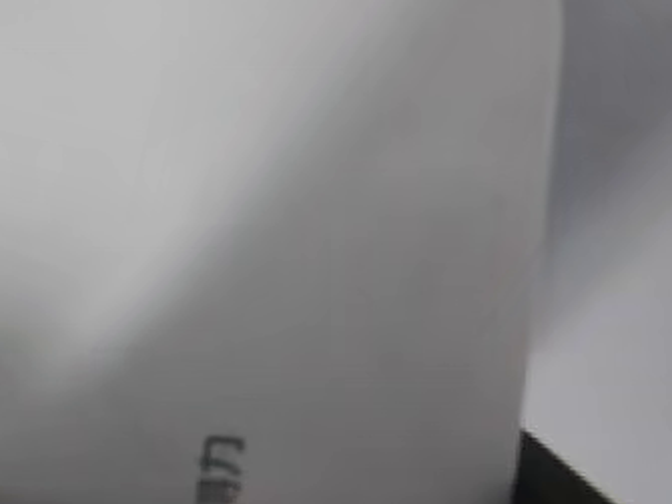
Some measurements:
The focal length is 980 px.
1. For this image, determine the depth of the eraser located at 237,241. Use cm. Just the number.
9.7
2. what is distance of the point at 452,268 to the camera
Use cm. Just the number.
10.0
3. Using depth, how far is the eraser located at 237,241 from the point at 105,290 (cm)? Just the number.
1.4
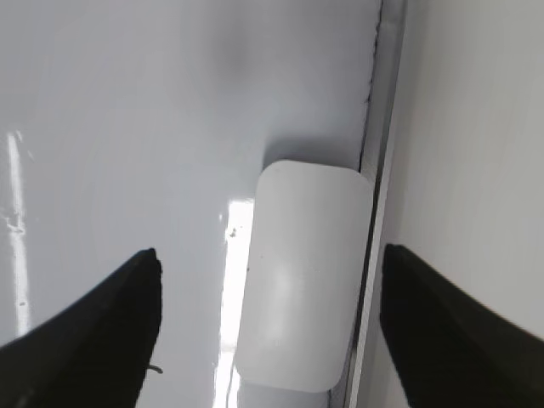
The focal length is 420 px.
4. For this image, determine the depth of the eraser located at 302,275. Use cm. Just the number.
25.1
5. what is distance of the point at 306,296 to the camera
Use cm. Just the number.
25.3
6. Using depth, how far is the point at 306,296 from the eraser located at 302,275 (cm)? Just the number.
1.3
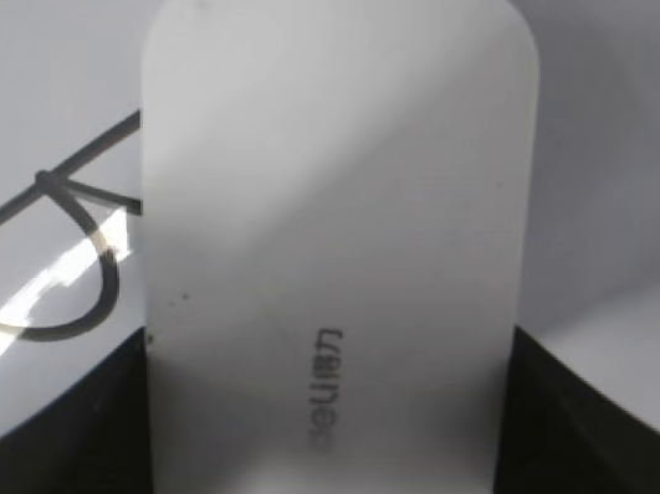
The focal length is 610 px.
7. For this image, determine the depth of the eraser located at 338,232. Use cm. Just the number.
9.8
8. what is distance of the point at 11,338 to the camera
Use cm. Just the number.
13.9
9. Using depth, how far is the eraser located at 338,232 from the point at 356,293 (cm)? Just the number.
1.1
